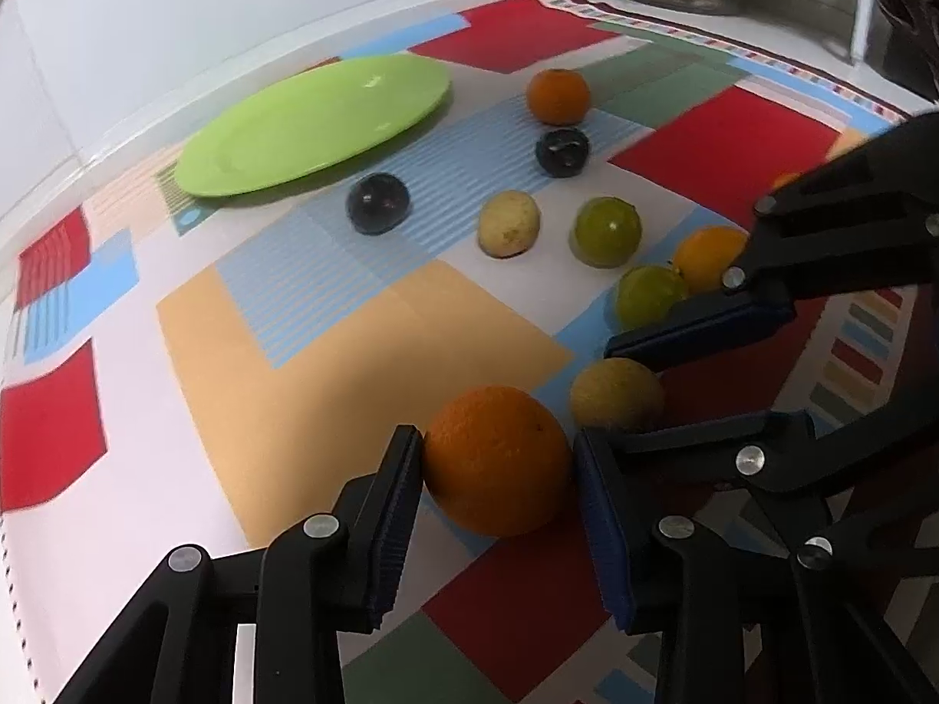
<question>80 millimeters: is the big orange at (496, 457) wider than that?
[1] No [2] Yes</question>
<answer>[1]</answer>
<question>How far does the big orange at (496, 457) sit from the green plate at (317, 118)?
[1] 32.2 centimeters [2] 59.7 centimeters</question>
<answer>[1]</answer>
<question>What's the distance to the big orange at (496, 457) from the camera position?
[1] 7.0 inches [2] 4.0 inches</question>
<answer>[2]</answer>
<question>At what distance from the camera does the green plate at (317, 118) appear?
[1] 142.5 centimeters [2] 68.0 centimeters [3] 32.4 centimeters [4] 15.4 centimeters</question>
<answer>[3]</answer>
